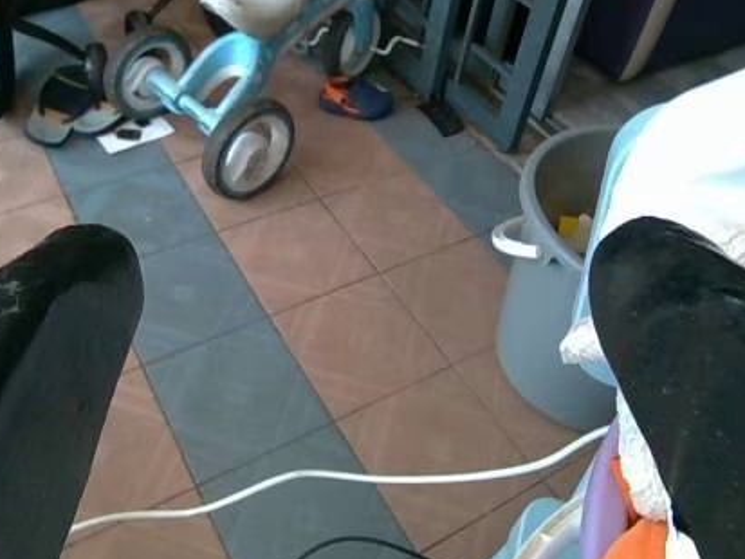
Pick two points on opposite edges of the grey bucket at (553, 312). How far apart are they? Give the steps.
Real size ≈ 36.2 cm
Endpoints: (553, 137), (553, 419)
Size in the image = 419 - 137 = 282 px
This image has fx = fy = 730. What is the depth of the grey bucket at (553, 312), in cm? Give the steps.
Distance from the camera = focal length · real size / size in the image = 730 · 36.2 / 282 = 93.7 cm
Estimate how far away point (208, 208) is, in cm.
117.5
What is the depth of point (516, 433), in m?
0.937
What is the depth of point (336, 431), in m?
0.927
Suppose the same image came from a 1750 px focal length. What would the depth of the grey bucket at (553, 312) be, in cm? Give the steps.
Distance from the camera = focal length · real size / size in the image = 1750 · 36.2 / 282 = 224.6 cm
